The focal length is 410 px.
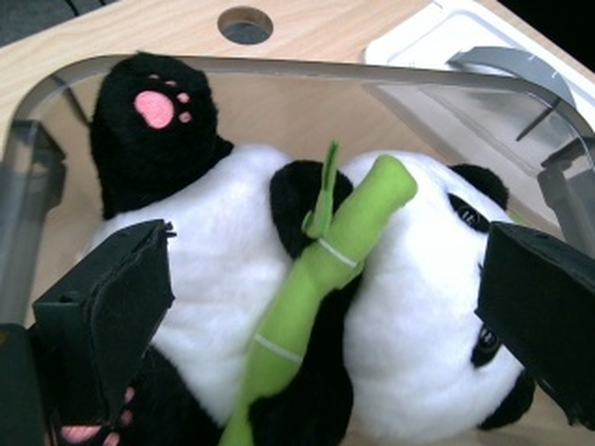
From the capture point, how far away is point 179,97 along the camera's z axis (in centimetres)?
14.4

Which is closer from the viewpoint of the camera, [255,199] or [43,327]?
[43,327]

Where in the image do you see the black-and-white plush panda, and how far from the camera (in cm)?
(268, 279), 15.1 cm

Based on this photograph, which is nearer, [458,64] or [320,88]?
[320,88]

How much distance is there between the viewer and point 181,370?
0.141 metres

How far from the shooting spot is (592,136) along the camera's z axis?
17.8 centimetres

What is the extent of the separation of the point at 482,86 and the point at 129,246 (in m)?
0.166

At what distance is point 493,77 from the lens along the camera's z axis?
7.23 inches

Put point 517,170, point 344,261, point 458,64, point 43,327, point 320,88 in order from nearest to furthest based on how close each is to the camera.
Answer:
point 43,327
point 344,261
point 320,88
point 517,170
point 458,64

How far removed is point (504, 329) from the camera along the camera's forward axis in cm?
8.9

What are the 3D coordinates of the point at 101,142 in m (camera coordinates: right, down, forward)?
(-0.072, -0.030, 0.146)

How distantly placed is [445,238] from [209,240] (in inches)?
3.54

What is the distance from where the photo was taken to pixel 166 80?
14.4 cm

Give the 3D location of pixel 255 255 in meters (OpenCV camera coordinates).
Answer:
(-0.016, 0.012, 0.152)

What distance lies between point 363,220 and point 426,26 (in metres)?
0.319

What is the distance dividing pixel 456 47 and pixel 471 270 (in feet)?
0.984

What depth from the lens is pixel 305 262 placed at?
0.145 meters

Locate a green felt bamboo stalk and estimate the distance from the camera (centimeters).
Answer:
(318, 279), 14.4 centimeters

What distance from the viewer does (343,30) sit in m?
0.375
